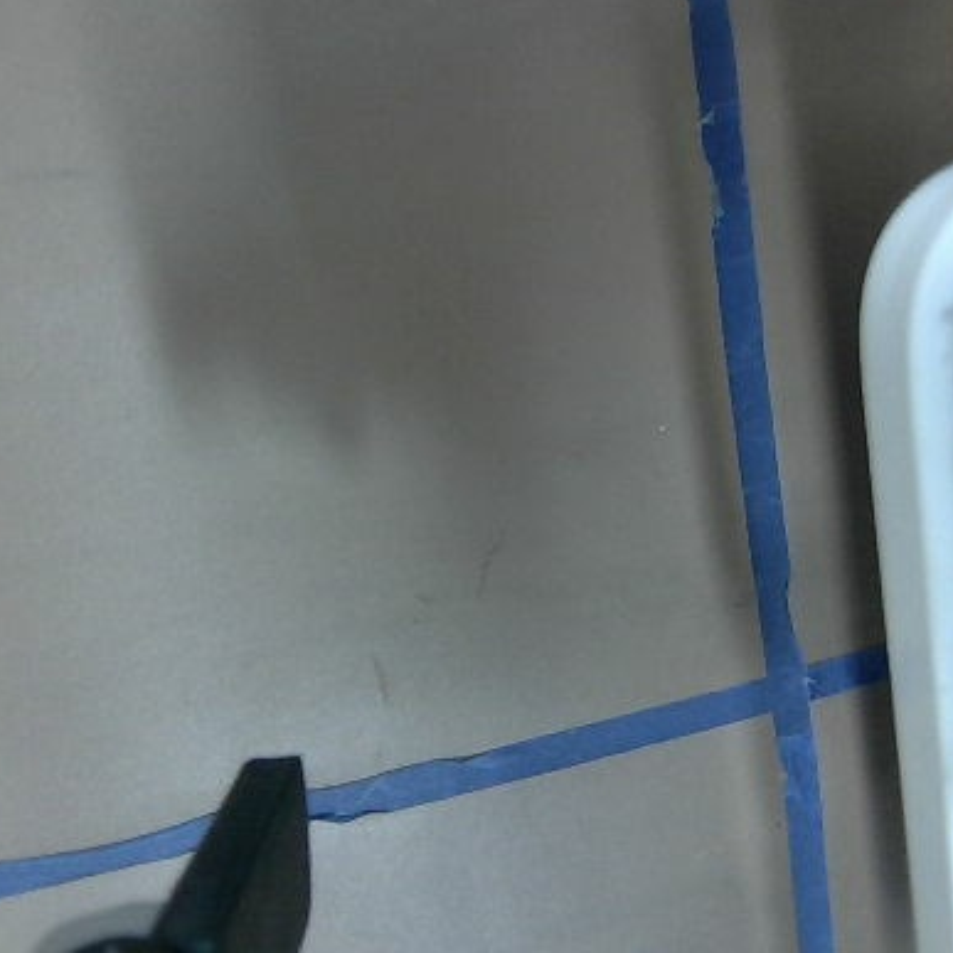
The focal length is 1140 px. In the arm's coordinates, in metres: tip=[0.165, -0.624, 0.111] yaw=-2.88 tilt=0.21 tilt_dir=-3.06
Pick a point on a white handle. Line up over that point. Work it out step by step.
White handle: pixel (934, 510)
Going straight down, the gripper lands at: (514, 537)
Error right in the image ≈ 0.042 m
Error up in the image ≈ 0.036 m
Image right, in the arm's axes = (cos(yaw), sin(yaw)) = (cos(-2.88), sin(-2.88)) = (-0.966, -0.259)
Image up, in the arm's axes = (-sin(yaw), cos(yaw)) = (0.259, -0.966)
Move = error right * image right + error up * image up = 0.042 * (-0.966, -0.259) + 0.036 * (0.259, -0.966) = (-0.031, -0.046) m
New position = tip + move = (0.165, -0.624) + (-0.031, -0.046) = (0.134, -0.670) m
Length of the move = sqrt((-0.031)^2 + (-0.046)^2) = 0.055 m
Already lined up (within 0.02 m)? 0.055 >= 0.02, so no
